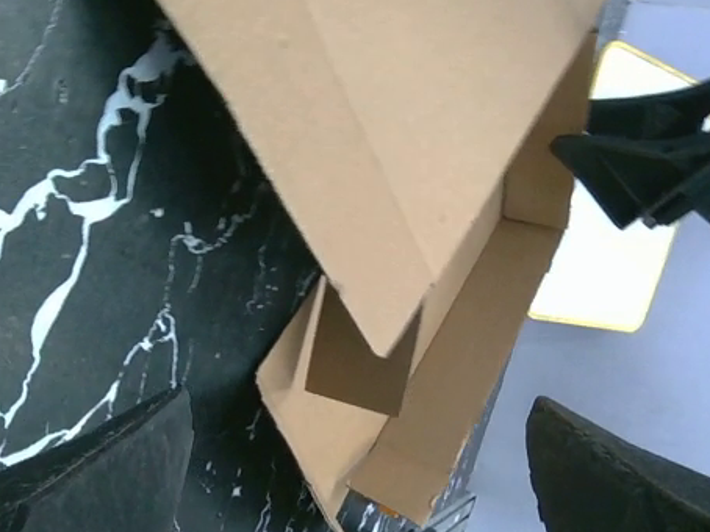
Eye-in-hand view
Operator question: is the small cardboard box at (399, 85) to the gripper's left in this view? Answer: no
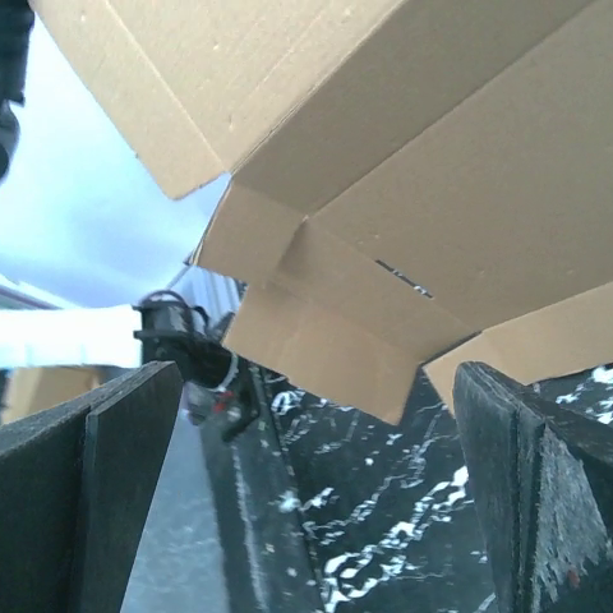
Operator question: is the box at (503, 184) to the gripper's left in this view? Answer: no
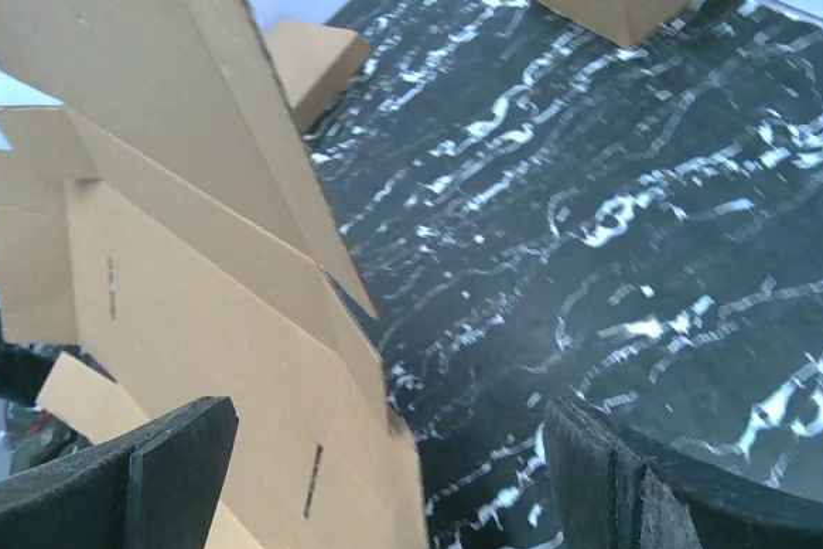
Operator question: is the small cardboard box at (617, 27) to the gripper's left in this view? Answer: no
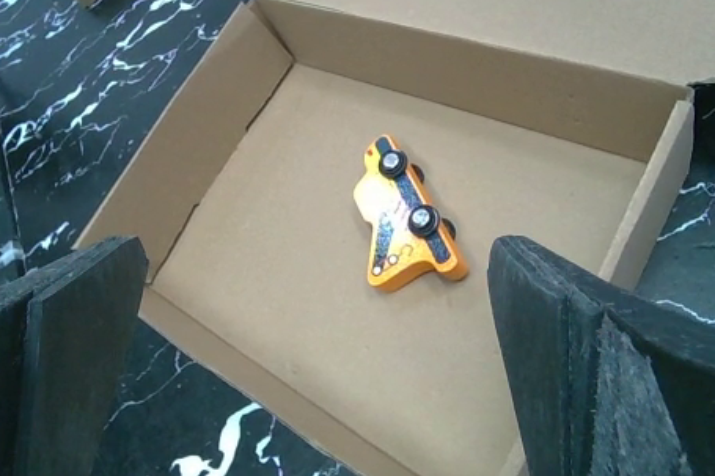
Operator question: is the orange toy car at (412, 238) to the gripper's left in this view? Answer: no
